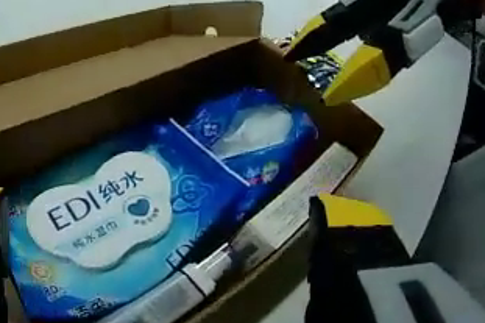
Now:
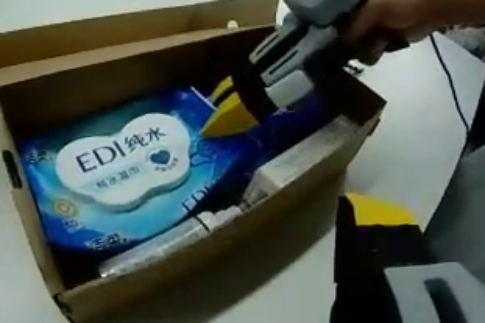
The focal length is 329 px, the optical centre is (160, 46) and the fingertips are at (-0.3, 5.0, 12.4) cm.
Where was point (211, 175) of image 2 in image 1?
[196, 226]
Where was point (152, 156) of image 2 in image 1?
[129, 207]
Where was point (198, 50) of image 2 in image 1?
[173, 78]
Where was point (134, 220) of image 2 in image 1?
[117, 281]
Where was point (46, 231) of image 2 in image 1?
[24, 303]
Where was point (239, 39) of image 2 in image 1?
[217, 62]
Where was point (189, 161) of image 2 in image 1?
[171, 208]
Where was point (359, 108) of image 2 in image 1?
[354, 135]
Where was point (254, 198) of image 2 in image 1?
[243, 250]
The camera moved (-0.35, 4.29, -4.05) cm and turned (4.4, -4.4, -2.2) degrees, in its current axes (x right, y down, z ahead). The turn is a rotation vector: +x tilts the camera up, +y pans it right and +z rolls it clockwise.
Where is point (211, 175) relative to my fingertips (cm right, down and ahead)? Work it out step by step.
Match in image 1: (196, 226)
Lens distortion: too large to triangulate
Estimated depth ≈ 22.7 cm
Right of the camera ≈ 3.7 cm
Down from the camera ≈ 9.5 cm
From the fingertips = (right, down, depth) - fingertips = (3.7, 9.5, 22.7) - (-0.3, 5.0, 12.4) = (4.0, 4.5, 10.3) cm
If I closed now, would that point be between the fingertips? no
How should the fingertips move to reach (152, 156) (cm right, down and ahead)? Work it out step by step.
Match in image 1: (129, 207)
Lens distortion: too large to triangulate
Estimated depth ≈ 24.0 cm
Right of the camera ≈ -0.7 cm
Down from the camera ≈ 8.4 cm
From the fingertips = (right, down, depth) - fingertips = (-0.7, 8.4, 24.0) - (-0.3, 5.0, 12.4) = (-0.4, 3.4, 11.6) cm
If I closed now, would that point be between the fingertips? no
